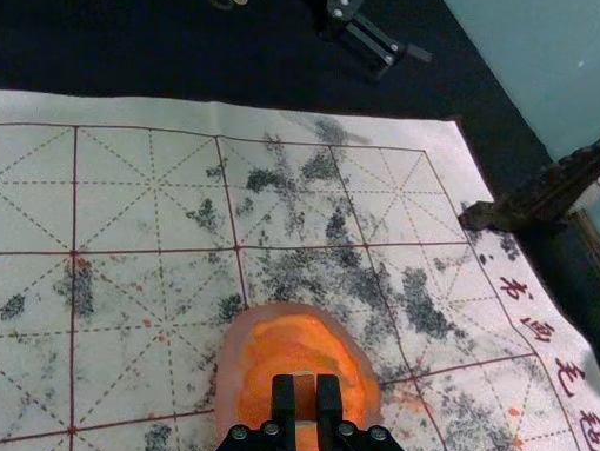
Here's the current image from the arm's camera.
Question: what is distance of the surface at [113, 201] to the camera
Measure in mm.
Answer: 293 mm

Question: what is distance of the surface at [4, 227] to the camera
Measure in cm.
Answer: 25.9 cm

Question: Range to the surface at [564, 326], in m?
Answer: 0.352 m

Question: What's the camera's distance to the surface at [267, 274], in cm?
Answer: 30.0 cm

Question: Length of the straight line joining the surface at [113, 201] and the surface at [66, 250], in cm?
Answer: 4.4 cm

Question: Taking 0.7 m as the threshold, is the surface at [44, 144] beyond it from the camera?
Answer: no

